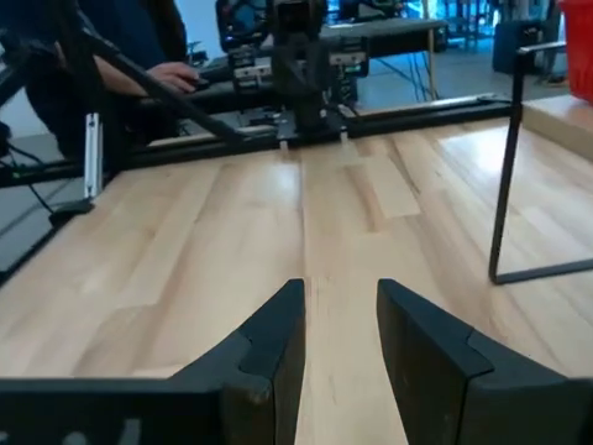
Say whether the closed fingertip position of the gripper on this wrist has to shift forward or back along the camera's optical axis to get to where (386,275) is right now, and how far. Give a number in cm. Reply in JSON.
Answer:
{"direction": "forward", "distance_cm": 25.5}

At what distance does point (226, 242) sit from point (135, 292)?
10.9 cm

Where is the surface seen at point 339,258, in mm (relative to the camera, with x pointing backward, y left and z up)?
(-396, -42, -36)

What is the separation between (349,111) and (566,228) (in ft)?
1.51

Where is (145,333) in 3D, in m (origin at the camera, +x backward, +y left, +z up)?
(-0.343, 0.128, -0.094)

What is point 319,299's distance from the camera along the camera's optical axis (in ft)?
1.14

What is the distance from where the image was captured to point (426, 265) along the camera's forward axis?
1.205ft

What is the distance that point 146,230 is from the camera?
51.4 cm

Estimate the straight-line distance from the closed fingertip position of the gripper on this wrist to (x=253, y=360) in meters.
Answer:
0.05

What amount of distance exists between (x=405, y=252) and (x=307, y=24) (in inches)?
12.65

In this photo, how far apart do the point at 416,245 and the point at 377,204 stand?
100 millimetres

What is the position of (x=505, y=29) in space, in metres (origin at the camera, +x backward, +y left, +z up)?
(-3.861, -2.057, 1.898)

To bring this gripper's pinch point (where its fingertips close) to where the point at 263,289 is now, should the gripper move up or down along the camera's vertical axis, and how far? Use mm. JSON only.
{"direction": "down", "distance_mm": 43}

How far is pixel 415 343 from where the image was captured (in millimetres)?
78

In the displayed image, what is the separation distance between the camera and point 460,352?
0.07m

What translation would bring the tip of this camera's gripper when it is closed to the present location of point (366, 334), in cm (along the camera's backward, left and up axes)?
(-19.4, -3.9, -6.6)

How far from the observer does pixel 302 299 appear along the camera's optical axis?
0.09 m

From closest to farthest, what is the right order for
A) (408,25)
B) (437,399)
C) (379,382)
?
(437,399) → (379,382) → (408,25)

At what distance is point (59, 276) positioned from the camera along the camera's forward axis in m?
0.45

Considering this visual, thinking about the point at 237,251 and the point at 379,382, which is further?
the point at 237,251

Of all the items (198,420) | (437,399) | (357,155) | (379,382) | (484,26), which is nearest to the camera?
(198,420)

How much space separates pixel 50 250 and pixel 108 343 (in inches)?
9.14

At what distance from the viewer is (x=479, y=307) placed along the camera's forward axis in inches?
12.21

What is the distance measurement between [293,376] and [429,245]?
346mm

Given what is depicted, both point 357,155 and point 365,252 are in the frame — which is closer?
point 365,252

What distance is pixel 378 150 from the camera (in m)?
0.65

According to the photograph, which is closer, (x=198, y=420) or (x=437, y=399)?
(x=198, y=420)
